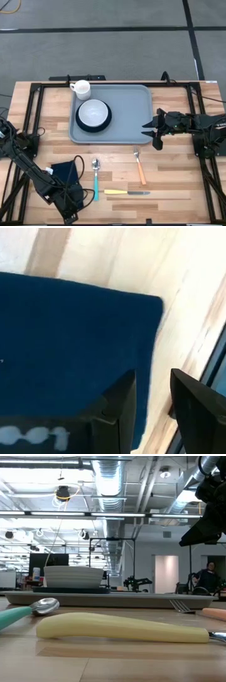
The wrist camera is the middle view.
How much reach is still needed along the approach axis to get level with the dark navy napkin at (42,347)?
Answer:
Close to 14 mm.
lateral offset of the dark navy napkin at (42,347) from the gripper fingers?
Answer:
Estimate: 66 mm to the left.
